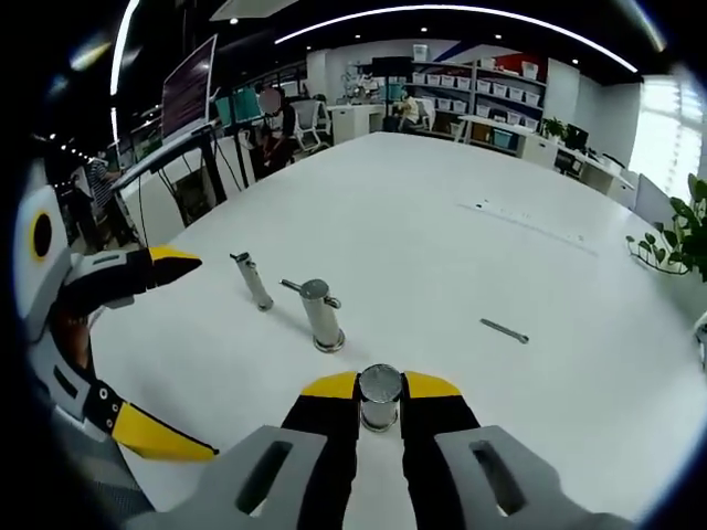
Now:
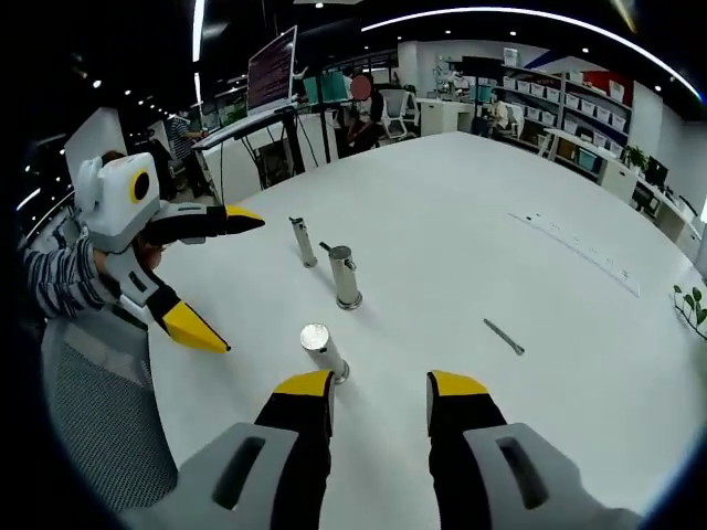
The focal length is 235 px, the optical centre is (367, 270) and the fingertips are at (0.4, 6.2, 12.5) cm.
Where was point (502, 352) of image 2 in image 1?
[508, 346]
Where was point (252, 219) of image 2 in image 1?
[184, 259]
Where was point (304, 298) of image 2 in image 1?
[274, 350]
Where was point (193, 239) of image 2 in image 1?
[119, 300]
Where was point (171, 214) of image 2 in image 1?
[87, 271]
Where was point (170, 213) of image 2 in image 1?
[85, 270]
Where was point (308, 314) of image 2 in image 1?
[286, 369]
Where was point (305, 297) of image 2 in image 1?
[275, 349]
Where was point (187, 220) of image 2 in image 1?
[106, 275]
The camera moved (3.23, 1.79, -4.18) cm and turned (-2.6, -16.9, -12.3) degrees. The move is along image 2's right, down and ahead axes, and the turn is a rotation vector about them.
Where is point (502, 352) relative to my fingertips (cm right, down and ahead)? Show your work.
In image 1: (508, 346)
Lens distortion: significant, but it mostly cancels in the depth
Without the rotation = (508, 346) rotated by (2.6, 16.9, 12.3) degrees = (596, 395)
Shift in x = 596 − 502 = 94 px
Pixels from centre = 596 − 367 = 229 px
Depth = (focal length × move right − pixels from centre × move ahead) ÷ shift = (235 × 3.23 − 229 × (-4.18)) ÷ 94 = (759.05 − (-957.22)) ÷ 94 = 1716.27 ÷ 94 = 18.3 cm
Right of the camera ≈ 12.6 cm
Down from the camera ≈ 7.7 cm
From the fingertips = (right, down, depth) − fingertips = (12.6, 7.7, 18.3) − (0.4, 6.2, 12.5) = (12.2, 1.5, 5.8) cm
Between the fingers? no
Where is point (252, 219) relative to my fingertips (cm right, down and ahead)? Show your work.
In image 1: (184, 259)
Lens distortion: too large to triangulate
Depth by eye ≈ 23.1 cm
Right of the camera ≈ -12.6 cm
Down from the camera ≈ -5.6 cm
From the fingertips = (right, down, depth) − fingertips = (-12.6, -5.6, 23.1) − (0.4, 6.2, 12.5) = (-13.0, -11.8, 10.6) cm
Between the fingers? no
